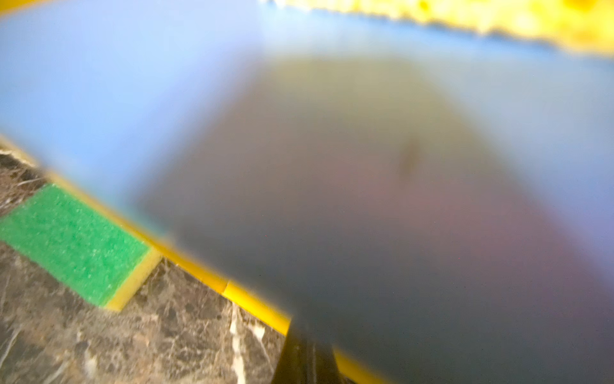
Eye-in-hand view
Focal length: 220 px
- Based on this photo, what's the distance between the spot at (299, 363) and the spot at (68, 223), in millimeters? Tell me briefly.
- I get 193 mm.
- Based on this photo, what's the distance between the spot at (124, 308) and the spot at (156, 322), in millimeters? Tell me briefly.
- I get 26 mm.
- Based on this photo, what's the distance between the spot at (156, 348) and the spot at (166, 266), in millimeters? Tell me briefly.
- I get 48 mm.
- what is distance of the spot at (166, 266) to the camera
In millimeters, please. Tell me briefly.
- About 158 mm from the camera.
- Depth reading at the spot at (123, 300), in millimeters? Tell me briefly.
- Looks like 142 mm.
